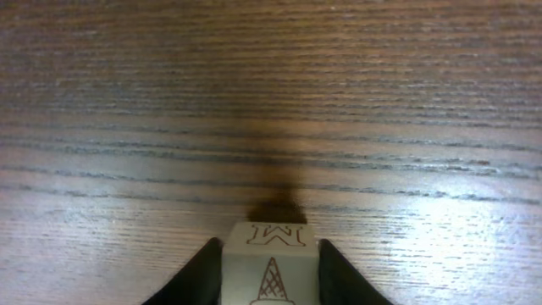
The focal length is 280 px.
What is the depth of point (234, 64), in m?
0.096
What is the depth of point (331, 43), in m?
0.090
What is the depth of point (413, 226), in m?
0.108
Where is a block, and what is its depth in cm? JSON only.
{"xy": [269, 252], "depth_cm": 8.0}
